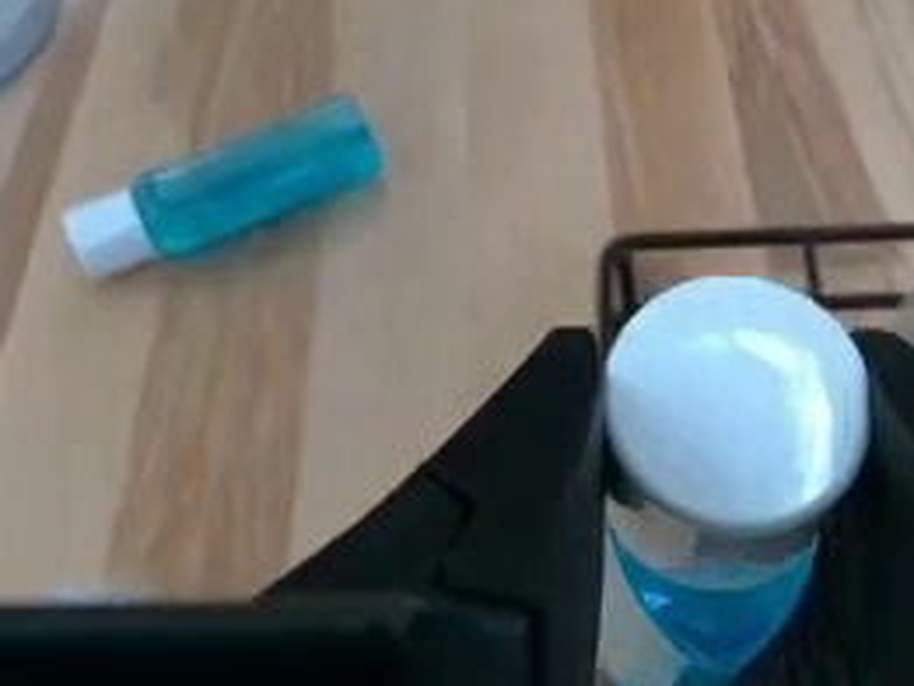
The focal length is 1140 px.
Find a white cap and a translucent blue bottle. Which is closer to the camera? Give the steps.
White cap: pixel (737, 369), depth ≈ 9.4 cm
Translucent blue bottle: pixel (208, 197), depth ≈ 33.2 cm
Comparison: 9.4 < 33.2
Answer: white cap
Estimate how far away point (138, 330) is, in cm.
32.5
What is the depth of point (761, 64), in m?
0.381
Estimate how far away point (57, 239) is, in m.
0.348
